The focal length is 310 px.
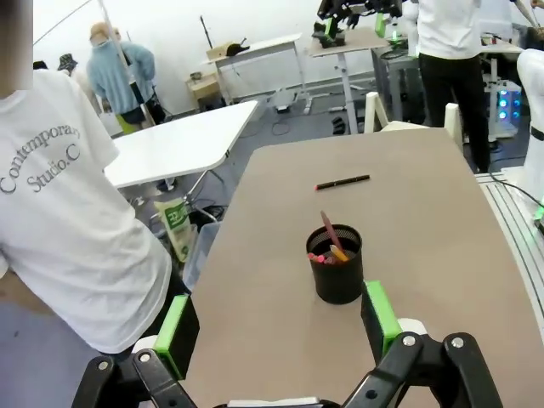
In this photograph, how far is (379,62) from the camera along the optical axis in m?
2.510

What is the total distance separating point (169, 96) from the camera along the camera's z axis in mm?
4524

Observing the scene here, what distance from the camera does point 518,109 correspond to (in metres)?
2.020

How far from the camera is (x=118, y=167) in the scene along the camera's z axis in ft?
4.135

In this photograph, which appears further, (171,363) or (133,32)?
(133,32)

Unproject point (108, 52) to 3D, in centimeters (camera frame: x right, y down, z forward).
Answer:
(-140.3, -134.9, 207.9)

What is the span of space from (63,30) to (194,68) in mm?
2771

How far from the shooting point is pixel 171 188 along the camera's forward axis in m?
3.029

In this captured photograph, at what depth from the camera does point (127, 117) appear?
8.610 ft

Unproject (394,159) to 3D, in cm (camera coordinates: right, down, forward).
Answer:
(30.8, -13.6, 74.3)

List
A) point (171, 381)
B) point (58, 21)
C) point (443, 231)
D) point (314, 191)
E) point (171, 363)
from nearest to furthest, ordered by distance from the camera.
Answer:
point (171, 381) → point (171, 363) → point (443, 231) → point (314, 191) → point (58, 21)

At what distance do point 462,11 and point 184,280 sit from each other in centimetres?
201.8

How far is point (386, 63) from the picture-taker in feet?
6.711

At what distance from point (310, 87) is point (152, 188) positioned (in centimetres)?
252.4

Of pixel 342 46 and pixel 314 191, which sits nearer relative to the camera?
pixel 314 191

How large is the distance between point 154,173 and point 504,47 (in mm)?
2536

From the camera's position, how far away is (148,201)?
3.000 metres
